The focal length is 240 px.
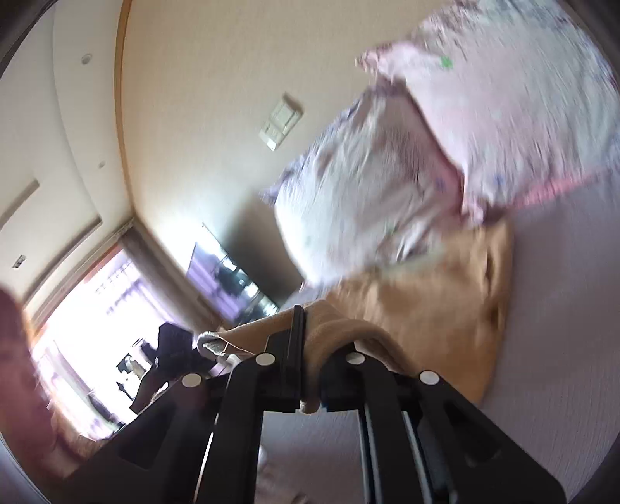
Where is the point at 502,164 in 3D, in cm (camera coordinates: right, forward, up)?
(28.1, 24.8, 12.9)

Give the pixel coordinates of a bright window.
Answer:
[89,310]

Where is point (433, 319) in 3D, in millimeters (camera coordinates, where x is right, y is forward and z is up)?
(154, 263, -83)

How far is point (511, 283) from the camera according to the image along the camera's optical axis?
0.216 m

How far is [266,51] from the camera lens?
1.609 ft

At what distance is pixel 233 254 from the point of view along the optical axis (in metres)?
1.196

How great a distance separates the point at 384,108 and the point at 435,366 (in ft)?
1.378

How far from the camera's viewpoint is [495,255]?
0.840 ft

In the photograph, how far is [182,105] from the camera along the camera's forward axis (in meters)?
0.807

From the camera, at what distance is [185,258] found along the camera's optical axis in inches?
79.44

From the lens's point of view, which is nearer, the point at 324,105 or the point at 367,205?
the point at 367,205

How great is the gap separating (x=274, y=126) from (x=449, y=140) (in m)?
0.527

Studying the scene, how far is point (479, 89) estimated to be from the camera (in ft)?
0.692

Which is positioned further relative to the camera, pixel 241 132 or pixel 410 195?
pixel 241 132

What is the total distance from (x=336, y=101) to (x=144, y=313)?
3666 mm

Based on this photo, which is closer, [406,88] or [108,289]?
[406,88]

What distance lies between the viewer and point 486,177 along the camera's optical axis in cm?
28.5

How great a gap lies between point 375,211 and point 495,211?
9.36 inches

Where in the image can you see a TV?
[229, 279]

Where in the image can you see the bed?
[561,310]
